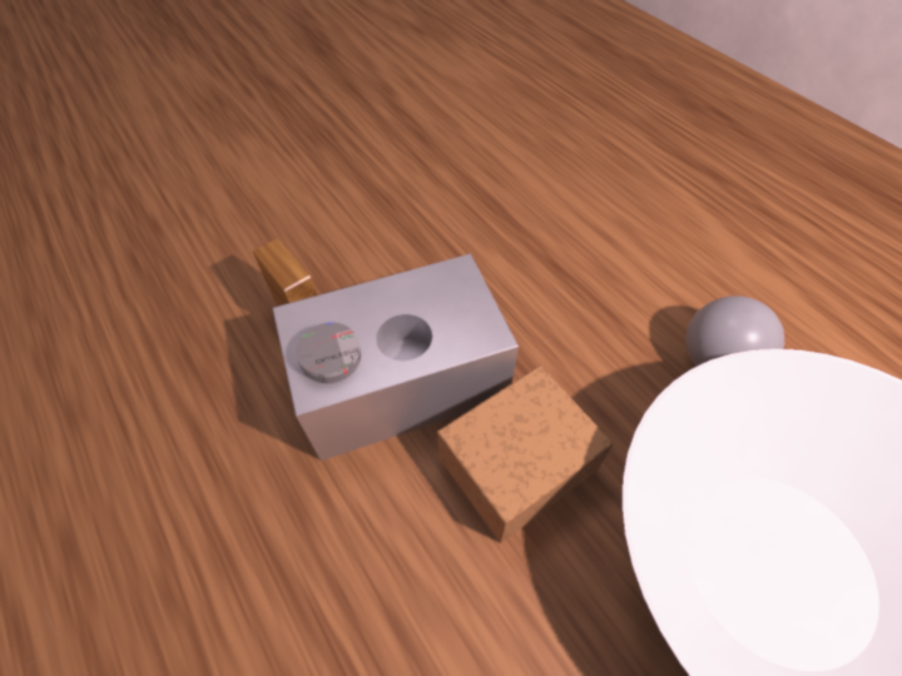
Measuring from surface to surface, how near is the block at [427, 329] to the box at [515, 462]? approximately 0.8 cm
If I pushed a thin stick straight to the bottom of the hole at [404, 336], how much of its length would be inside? approximately 2.7 cm
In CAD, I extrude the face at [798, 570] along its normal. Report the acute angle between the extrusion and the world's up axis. approximately 0°
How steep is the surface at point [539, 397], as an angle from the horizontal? approximately 0°
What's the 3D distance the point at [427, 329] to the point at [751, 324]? approximately 19.4 cm
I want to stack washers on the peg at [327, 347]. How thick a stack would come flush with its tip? approximately 1.0 cm
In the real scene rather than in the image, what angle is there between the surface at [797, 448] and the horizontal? approximately 51°
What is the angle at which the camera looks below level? approximately 56°
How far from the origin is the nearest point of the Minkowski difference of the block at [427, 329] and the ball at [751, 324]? approximately 11.9 cm
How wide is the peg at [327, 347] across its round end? approximately 3.4 cm
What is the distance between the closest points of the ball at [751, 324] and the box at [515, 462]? approximately 9.3 cm
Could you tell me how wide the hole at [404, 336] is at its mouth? approximately 3.3 cm
